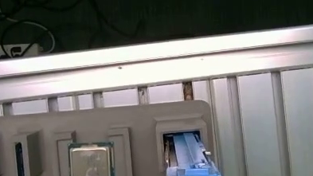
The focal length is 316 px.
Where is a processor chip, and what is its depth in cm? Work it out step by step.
Position in the image: (91, 165)
Edge pixels: (70, 166), (113, 164)
Apparent span = sqrt((113 - 70)^2 + (166 - 164)^2) = 43 px
Real span ≈ 3.5 cm
Distance from the camera = focal length * real span / apparent span = 316 * 3.5 / 43 = 25.7 cm
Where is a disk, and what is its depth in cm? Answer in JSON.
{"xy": [193, 163], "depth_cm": 16.5}
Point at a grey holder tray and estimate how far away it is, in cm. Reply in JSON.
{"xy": [142, 115], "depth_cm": 27.2}
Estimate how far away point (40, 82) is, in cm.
27.7
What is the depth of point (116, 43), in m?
1.109
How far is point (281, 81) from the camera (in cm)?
28.3
